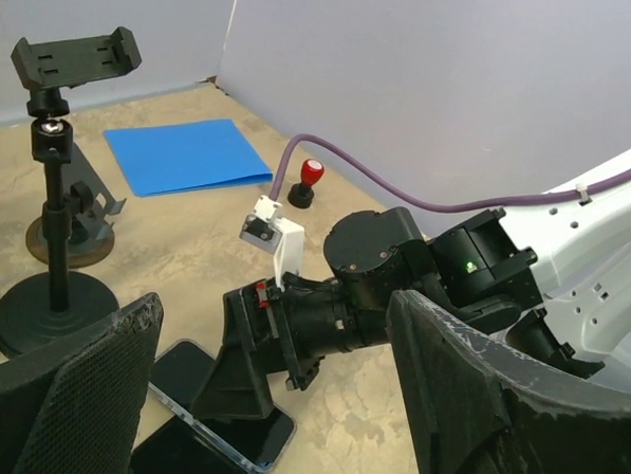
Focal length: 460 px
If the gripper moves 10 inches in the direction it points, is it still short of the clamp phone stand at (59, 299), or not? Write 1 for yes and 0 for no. 0
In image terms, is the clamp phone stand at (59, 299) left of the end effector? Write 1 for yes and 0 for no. 1
